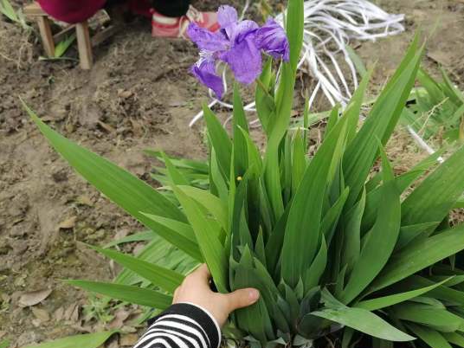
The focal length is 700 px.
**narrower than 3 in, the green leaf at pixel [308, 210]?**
yes

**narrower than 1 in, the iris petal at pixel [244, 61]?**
no

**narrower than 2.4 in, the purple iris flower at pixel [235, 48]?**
no

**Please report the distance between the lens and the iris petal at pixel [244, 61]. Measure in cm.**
77.6 cm

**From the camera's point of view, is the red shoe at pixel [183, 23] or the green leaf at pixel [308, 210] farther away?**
the red shoe

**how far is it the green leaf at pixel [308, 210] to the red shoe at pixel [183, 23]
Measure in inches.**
54.5 in

